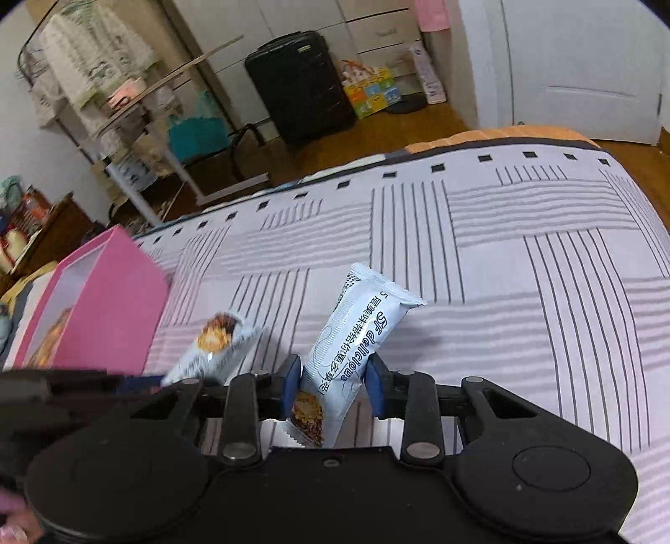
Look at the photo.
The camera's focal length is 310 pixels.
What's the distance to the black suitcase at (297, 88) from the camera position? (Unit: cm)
117.3
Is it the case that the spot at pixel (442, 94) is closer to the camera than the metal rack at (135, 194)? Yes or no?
no
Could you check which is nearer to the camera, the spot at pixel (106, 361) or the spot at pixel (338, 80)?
spot at pixel (106, 361)
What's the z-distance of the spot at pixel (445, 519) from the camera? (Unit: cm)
3.7
